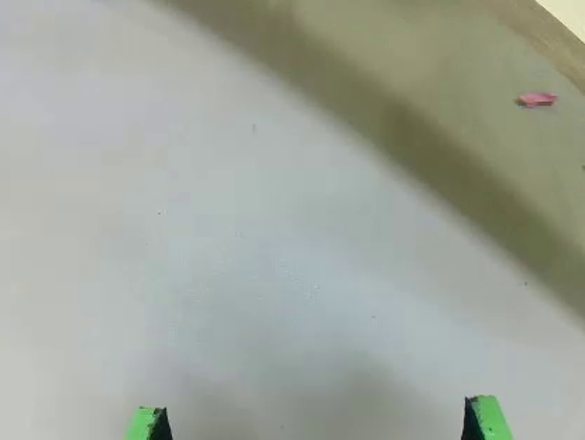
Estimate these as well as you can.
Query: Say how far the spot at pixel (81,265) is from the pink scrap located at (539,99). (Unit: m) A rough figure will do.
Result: roughly 0.28 m
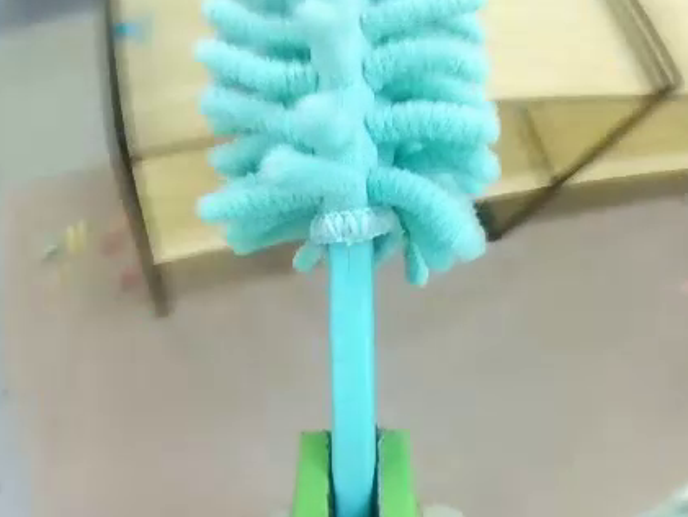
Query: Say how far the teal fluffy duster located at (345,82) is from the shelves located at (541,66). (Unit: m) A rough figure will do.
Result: roughly 0.32 m
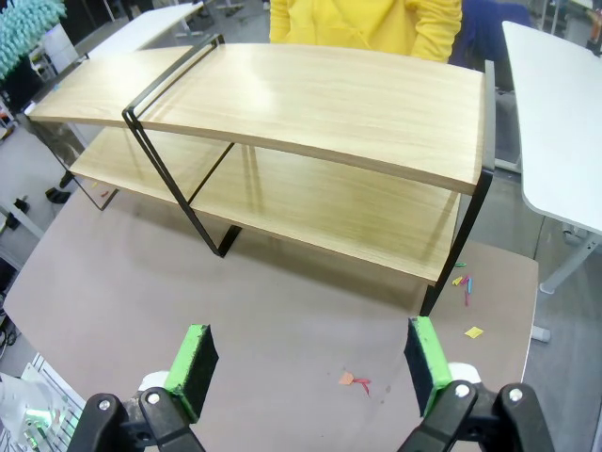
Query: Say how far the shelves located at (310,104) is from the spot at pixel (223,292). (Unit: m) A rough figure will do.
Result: roughly 0.41 m
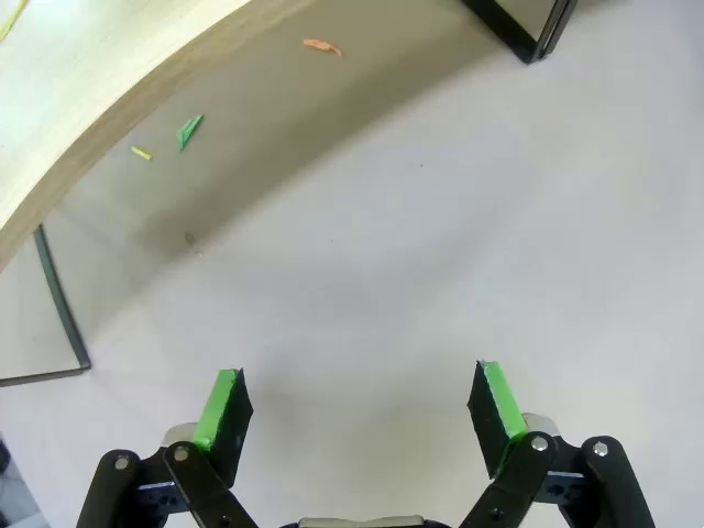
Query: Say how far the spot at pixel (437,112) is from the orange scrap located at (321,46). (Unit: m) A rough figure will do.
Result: roughly 0.10 m
